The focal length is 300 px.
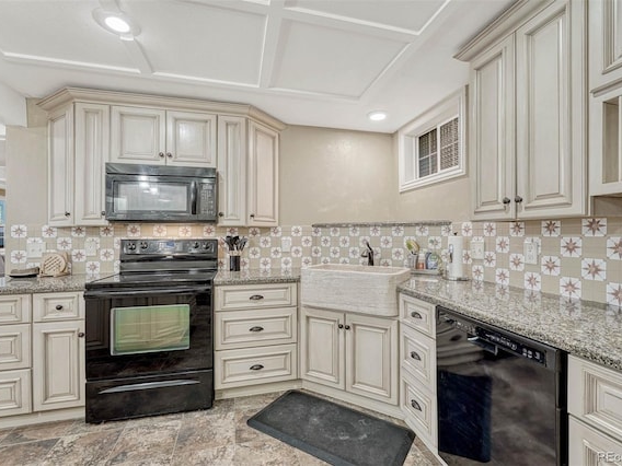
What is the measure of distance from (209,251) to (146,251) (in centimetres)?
49

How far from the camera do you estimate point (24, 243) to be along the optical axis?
2.38 m

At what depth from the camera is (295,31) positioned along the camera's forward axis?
5.33ft

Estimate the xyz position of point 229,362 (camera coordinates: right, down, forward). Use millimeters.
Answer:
(-577, 924, 2171)

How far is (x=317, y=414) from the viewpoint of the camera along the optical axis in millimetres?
1977

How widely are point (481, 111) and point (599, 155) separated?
670mm

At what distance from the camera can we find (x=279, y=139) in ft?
9.51

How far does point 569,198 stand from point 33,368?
3.03 m

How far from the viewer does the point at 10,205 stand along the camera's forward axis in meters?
2.37

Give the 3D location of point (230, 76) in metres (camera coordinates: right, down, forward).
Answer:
(-0.54, -1.06, 2.07)

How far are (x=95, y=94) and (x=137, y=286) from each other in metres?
1.43

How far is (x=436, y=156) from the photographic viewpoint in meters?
2.63

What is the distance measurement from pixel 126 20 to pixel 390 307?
211 centimetres

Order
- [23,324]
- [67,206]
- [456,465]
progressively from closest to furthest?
1. [456,465]
2. [23,324]
3. [67,206]

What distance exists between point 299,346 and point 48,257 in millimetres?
2019

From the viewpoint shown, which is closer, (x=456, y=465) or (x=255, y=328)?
(x=456, y=465)

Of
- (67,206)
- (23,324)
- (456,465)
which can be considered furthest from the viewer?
(67,206)

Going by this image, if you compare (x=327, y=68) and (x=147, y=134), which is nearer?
(x=327, y=68)

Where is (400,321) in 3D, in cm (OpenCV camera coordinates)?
(55, 55, 186)

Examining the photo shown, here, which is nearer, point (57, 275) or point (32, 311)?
point (32, 311)

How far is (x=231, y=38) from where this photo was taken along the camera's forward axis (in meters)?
1.69

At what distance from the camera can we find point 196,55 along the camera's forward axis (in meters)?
1.85

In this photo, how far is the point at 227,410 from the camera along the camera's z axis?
2065mm
